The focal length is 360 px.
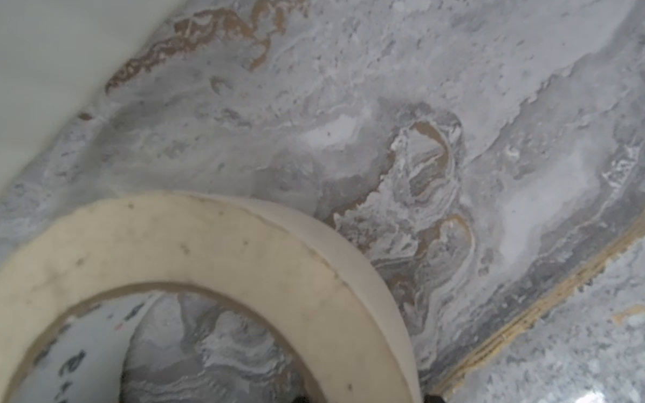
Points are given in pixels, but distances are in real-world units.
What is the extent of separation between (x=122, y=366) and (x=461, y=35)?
14.0 cm

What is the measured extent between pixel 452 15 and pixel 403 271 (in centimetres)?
7.2

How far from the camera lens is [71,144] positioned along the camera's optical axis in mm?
129

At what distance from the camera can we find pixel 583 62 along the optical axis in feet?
0.314

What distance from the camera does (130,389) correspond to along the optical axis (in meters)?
0.122

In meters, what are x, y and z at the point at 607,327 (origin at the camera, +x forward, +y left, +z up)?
(0.092, -0.081, -0.034)

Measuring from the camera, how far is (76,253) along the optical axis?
8.0 cm

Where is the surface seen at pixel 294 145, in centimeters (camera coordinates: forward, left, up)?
(11.4, 0.8, 1.6)

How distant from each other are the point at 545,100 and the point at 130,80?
5.01 inches

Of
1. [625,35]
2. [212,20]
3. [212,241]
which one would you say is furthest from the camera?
[212,20]

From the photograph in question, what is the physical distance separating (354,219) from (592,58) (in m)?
0.081

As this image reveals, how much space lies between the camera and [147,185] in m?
0.123

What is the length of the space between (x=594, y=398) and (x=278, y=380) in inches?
3.65

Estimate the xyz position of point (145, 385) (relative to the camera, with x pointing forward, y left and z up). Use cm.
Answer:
(12.2, 5.5, -5.4)

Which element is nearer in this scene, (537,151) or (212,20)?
(537,151)

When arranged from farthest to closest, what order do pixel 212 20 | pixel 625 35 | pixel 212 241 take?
pixel 212 20, pixel 625 35, pixel 212 241

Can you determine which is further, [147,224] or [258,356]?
[258,356]

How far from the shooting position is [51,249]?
0.081 m

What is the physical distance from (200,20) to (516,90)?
98 mm

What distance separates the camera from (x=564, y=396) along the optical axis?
0.094 meters

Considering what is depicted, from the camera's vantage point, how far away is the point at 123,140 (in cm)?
12.5

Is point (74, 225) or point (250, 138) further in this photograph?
point (250, 138)

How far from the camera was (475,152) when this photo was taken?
0.335 ft
